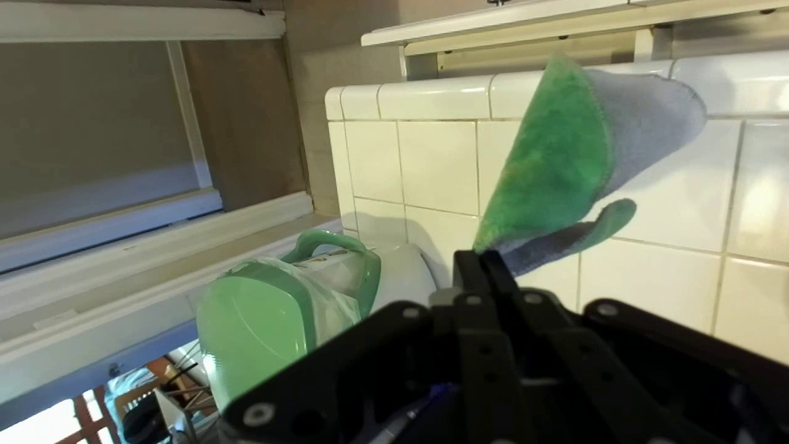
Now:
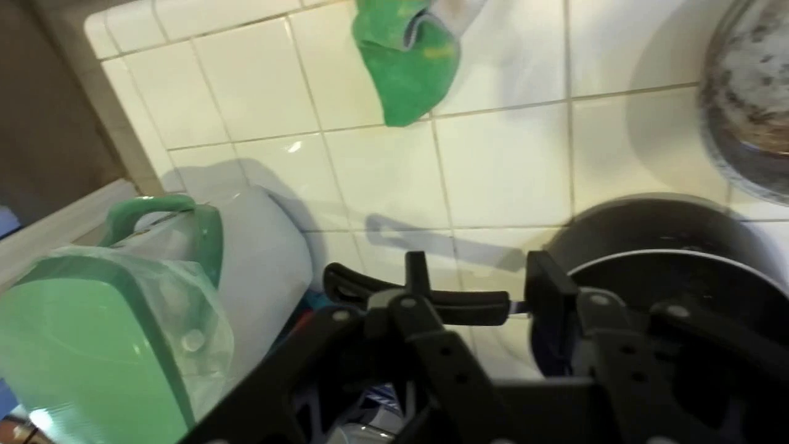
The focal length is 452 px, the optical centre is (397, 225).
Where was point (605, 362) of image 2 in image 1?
on the gripper
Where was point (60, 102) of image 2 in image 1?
[280, 121]
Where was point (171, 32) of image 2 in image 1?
[383, 113]
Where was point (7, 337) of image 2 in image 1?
[214, 310]
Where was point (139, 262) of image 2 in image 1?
[316, 286]
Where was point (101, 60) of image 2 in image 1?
[328, 121]
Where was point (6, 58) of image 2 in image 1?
[255, 82]
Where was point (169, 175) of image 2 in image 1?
[348, 215]
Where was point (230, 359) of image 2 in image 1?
hidden
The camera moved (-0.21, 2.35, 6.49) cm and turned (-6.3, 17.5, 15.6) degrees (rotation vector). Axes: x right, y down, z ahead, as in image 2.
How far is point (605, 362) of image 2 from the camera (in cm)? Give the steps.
Match in image 1: it moves with the camera, so can't triangulate
Estimated depth ≈ 9.3 cm
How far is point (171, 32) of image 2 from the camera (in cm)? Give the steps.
Match in image 1: (383, 113)
Lens distortion: small
Corrected for the turn = (383, 113) rotated by (6.3, -17.5, -15.6) degrees = (196, 78)
Parallax in y = 78 - 32 = 46 px
Pixels from centre = 78 - 225 = -147 px
Depth = (focal length * move down - pixels from centre * move ahead) / parallax = (452 * 2.35 - (-147) * 6.49) / 46 = (1062.2 - (-954.03)) / 46 = 2016.23 / 46 = 43.8 cm
